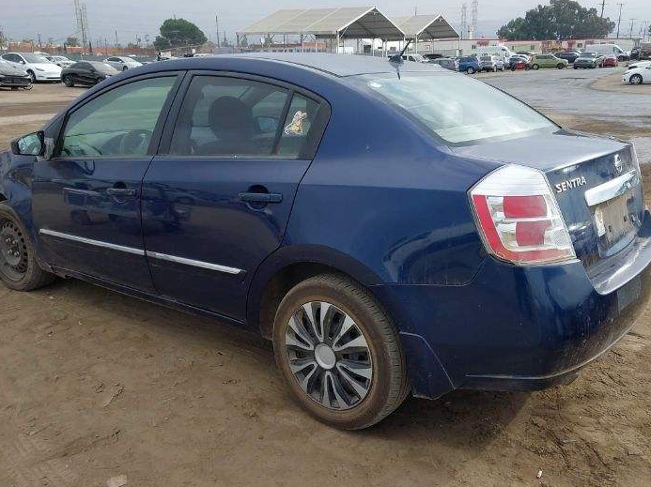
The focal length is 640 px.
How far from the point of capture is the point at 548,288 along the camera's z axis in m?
2.42

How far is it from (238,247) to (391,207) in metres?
0.89

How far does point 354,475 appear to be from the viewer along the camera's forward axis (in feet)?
8.88

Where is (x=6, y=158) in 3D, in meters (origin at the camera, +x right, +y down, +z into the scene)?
(-2.33, -0.62, 4.65)

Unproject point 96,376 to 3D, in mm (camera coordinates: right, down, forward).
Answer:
(-1276, 742, 3572)

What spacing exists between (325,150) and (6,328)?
8.64 feet

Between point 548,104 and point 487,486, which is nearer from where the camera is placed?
point 487,486

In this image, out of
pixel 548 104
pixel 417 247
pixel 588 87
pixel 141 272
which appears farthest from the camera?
pixel 588 87

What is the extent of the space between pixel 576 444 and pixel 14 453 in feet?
8.26

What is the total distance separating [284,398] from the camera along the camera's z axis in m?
3.33

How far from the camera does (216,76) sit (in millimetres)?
3462

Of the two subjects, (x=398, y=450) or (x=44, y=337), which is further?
(x=44, y=337)

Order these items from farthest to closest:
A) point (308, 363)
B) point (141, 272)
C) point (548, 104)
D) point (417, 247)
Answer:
1. point (548, 104)
2. point (141, 272)
3. point (308, 363)
4. point (417, 247)

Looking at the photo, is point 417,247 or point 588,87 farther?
point 588,87

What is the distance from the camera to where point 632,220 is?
10.3 ft

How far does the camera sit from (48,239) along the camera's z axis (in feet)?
14.1

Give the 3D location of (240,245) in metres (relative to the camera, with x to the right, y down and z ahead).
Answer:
(-0.41, 0.01, 3.13)

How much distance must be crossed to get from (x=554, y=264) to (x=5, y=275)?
4.14 meters

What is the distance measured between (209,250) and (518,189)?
159cm

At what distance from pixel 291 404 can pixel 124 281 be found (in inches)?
53.1

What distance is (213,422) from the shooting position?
123 inches

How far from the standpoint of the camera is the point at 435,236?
99.2 inches

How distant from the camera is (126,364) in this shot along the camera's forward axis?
12.2 feet
